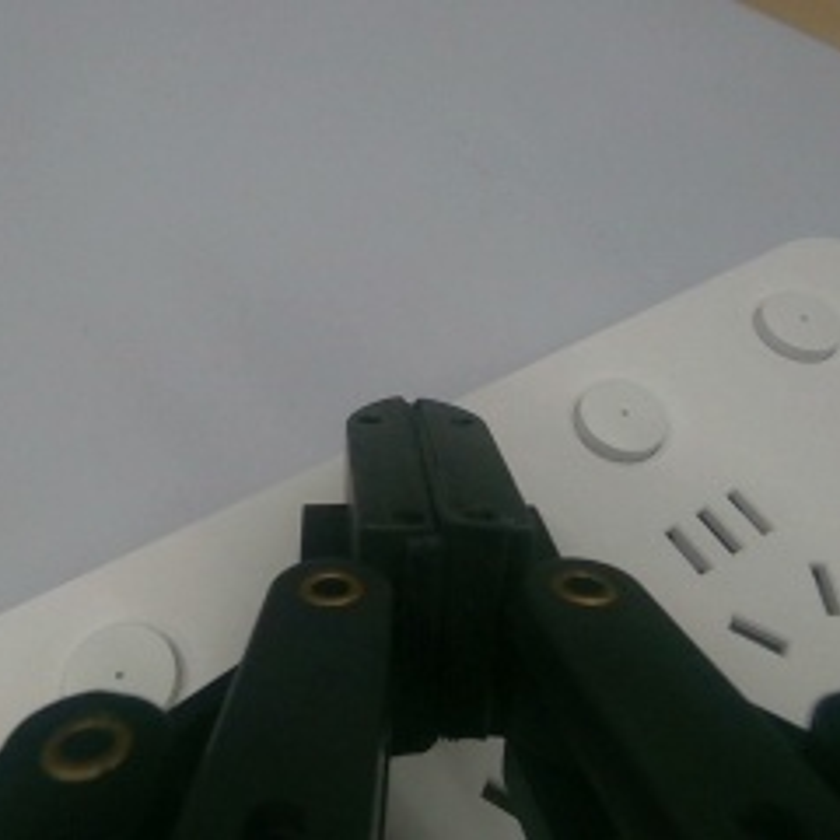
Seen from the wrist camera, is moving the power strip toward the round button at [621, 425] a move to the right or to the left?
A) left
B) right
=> A) left
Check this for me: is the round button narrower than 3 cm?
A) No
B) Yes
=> B) Yes
